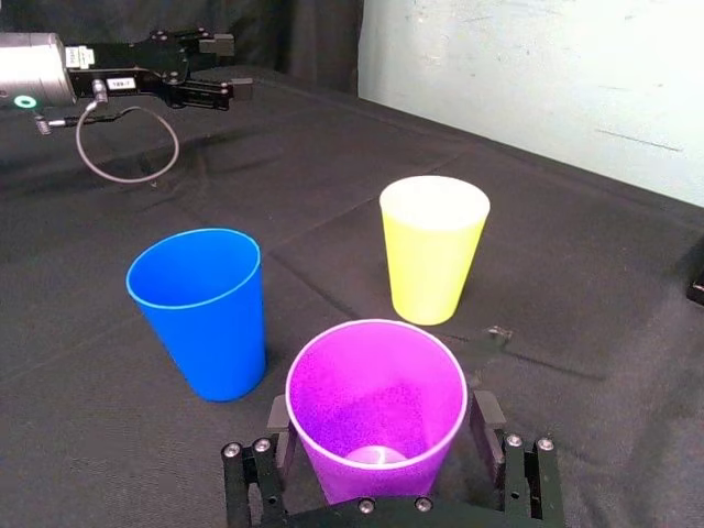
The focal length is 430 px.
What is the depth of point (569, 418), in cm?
23.2
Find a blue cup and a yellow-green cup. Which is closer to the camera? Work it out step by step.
Blue cup: at (194, 285), depth ≈ 24.8 cm
Yellow-green cup: at (433, 215), depth ≈ 28.5 cm
Depths: 24.8 < 28.5
Closer: blue cup
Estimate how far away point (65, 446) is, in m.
0.224
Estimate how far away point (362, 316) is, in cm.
29.7
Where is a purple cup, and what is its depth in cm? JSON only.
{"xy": [377, 389], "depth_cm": 19.1}
